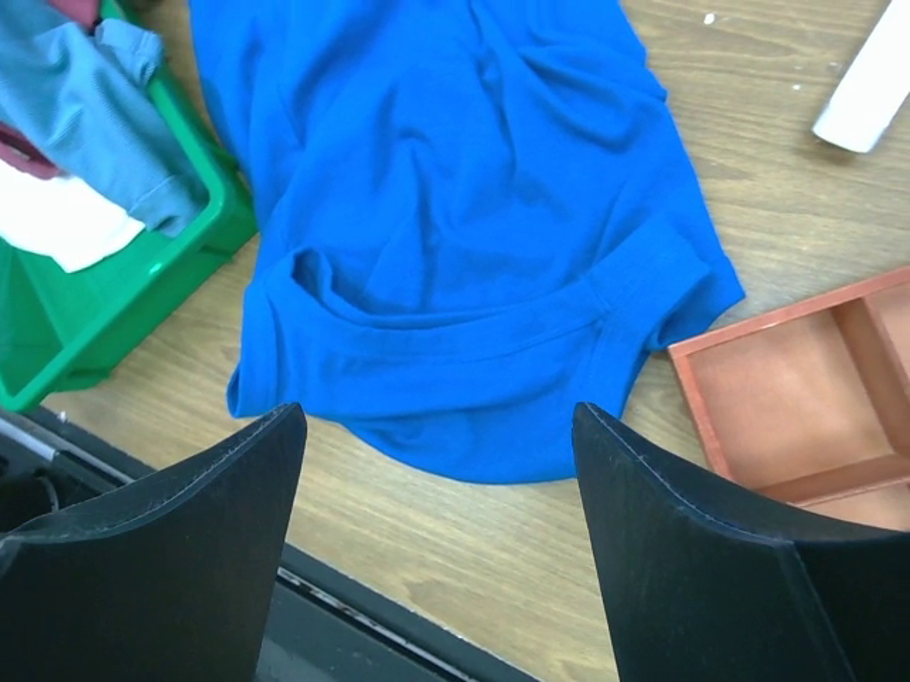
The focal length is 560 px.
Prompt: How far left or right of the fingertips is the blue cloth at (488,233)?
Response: Right 26 mm.

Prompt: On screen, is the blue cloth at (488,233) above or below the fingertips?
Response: Above.

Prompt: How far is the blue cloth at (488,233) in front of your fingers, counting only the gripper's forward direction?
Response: 197 mm.

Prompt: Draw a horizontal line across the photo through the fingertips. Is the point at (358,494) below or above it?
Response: Below.

